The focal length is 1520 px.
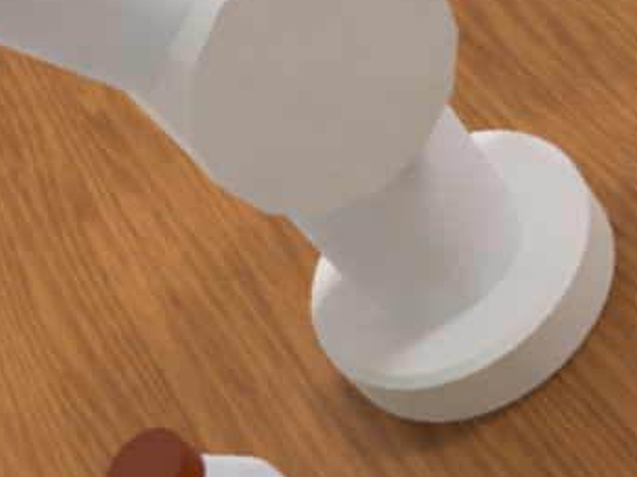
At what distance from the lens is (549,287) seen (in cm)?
59.6

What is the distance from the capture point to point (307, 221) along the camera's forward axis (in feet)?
1.896

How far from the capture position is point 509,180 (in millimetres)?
642

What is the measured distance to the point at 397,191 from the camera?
56.4cm

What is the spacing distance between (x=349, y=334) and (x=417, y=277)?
0.056 metres

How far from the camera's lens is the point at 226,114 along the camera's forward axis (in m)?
0.494

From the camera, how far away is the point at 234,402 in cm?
70.3

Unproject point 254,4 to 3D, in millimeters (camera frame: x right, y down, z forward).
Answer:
(-20, -73, 480)

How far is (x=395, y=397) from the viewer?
2.034 feet

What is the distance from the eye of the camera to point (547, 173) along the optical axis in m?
0.633

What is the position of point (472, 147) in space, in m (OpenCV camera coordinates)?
(0.060, -0.036, 0.596)

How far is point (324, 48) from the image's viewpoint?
1.639 ft

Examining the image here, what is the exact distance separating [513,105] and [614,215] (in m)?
0.098

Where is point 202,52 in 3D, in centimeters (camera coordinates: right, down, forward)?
(-3.6, -5.8, 47.9)

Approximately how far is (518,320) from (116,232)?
29.9 cm
